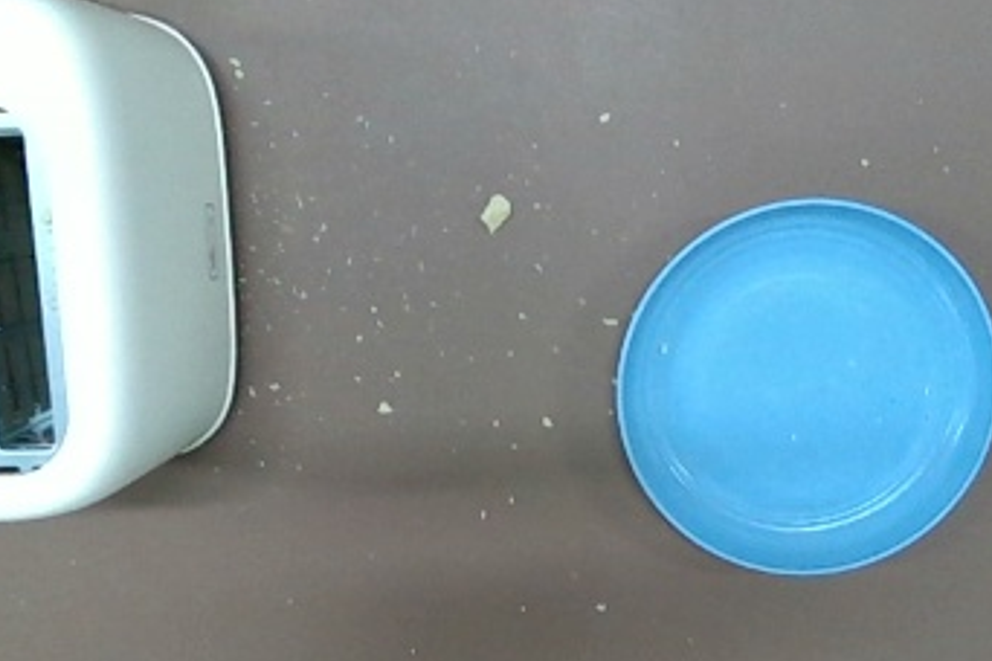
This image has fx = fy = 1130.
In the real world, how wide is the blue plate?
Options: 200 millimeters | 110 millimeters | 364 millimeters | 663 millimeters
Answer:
200 millimeters
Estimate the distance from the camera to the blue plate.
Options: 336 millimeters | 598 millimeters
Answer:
598 millimeters
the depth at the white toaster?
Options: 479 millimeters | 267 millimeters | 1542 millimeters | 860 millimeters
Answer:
479 millimeters
